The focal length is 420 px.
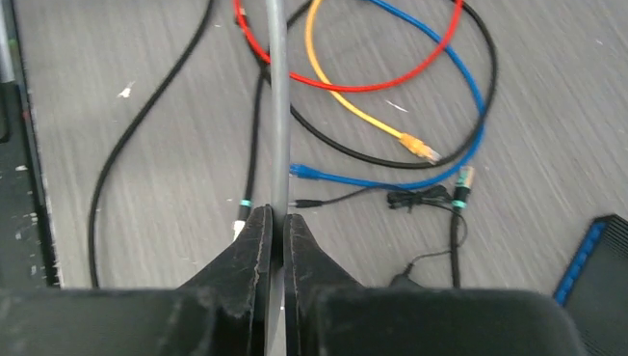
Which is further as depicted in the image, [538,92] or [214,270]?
[538,92]

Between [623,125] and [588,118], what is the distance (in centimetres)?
3.8

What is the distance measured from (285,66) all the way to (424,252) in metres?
0.31

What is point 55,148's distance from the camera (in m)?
0.42

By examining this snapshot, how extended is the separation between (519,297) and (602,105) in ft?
1.77

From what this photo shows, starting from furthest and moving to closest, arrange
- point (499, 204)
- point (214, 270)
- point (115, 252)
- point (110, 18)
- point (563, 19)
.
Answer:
point (563, 19)
point (110, 18)
point (499, 204)
point (115, 252)
point (214, 270)

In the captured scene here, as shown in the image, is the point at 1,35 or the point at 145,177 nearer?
the point at 145,177

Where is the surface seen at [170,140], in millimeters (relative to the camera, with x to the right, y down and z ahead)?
(-150, -39, 427)

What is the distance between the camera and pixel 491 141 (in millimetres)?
452

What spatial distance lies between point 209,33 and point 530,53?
1.203ft

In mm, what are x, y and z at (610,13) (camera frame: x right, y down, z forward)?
(350, -196, 510)

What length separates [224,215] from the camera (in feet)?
1.34

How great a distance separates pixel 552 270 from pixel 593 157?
13.3cm

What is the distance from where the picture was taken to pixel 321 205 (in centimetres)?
41.9

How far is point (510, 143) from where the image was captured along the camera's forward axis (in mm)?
453

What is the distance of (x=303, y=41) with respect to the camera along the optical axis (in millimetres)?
471

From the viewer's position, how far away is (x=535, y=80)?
477 mm

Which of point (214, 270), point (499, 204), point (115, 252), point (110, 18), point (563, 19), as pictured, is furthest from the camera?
point (563, 19)

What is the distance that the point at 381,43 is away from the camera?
477mm

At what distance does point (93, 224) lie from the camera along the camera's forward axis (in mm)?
393

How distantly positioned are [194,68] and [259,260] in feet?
1.31

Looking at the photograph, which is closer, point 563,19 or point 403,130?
point 403,130

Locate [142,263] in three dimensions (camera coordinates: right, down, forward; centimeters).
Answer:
(-16.5, 8.2, 39.0)
